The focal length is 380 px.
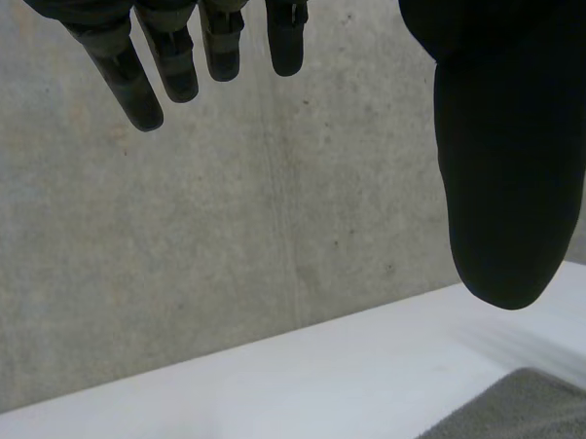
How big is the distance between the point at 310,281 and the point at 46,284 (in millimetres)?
449

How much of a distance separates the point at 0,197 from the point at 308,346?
1.797 feet

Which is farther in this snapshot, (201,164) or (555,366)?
(201,164)

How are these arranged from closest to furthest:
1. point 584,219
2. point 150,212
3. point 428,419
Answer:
point 428,419 → point 150,212 → point 584,219

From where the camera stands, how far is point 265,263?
2.353 ft

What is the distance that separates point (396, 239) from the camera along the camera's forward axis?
31.36 inches

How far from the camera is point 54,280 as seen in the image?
616 mm

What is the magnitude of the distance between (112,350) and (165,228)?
22.8 centimetres

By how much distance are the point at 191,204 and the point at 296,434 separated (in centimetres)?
39.5

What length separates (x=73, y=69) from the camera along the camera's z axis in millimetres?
594

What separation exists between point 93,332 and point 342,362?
0.416 metres

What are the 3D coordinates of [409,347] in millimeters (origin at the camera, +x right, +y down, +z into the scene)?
(192, 211, 624)

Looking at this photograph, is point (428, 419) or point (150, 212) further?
point (150, 212)

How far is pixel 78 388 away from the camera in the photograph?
642 mm

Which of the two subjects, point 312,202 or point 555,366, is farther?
point 312,202

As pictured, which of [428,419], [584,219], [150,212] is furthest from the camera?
[584,219]

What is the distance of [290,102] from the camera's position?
699mm

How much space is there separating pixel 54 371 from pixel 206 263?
0.983ft

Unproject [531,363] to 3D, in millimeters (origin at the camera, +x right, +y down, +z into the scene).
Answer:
(333, 202, 522)

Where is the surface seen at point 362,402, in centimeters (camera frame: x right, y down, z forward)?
(9.6, 25.3, 52.3)

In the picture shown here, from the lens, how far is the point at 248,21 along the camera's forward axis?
2.171ft

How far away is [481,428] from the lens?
385 millimetres

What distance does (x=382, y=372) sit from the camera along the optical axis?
0.576 m
